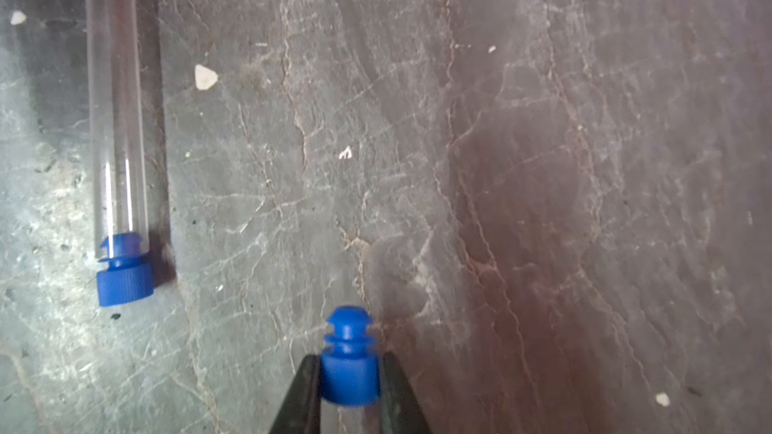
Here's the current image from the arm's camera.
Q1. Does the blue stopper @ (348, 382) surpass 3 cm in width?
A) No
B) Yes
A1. A

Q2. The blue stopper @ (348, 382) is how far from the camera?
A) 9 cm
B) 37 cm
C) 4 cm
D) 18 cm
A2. A

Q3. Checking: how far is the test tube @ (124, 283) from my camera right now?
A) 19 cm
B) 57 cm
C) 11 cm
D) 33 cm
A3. C

